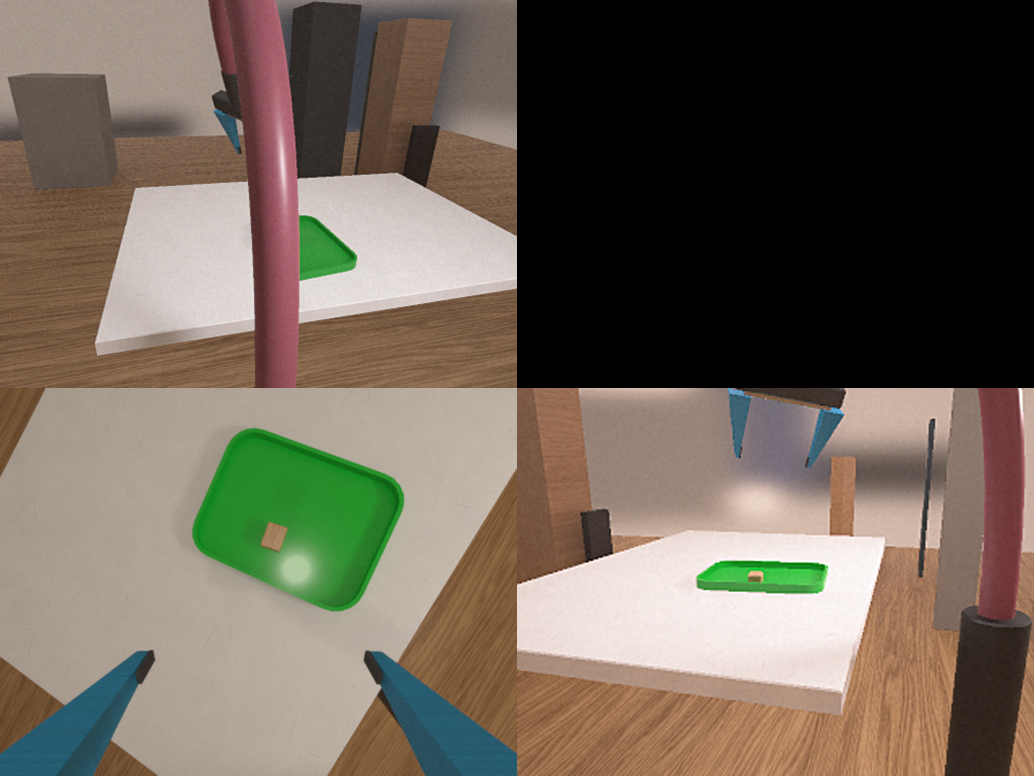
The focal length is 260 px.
> Taking depth into account, what's the distance between the tray at (314, 509) and the block at (274, 537) in mm? Number only.
67
> How far is point (416, 444) away from point (472, 543) in mm? Number only.
894
> Give me the range from the camera to the tray at (314, 509). Use mm. Number only.
357
> Which is nearer to the camera, would you say: point (352, 605) or point (75, 394)?
point (352, 605)
> How far into the scene is point (376, 617), counting from the camera in mm? Number only.
345
> How far is the block at (274, 537) from me, looking through this camera in mm? Number only.
347
> Where along the depth axis is point (472, 543), counting from the camera in mm? Number only.
1001
